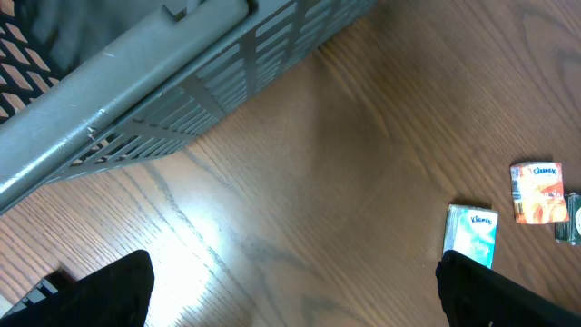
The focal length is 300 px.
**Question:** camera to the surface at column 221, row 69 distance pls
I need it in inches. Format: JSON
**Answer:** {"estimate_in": 6.3}

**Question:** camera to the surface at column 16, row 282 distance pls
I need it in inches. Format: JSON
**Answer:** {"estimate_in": 12.8}

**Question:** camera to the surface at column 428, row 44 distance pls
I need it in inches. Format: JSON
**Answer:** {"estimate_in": 14.7}

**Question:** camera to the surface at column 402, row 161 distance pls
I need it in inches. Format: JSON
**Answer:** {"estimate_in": 14.5}

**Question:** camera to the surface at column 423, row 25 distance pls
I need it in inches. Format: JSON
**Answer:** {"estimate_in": 14.7}

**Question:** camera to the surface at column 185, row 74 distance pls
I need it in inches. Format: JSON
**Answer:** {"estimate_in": 4.9}

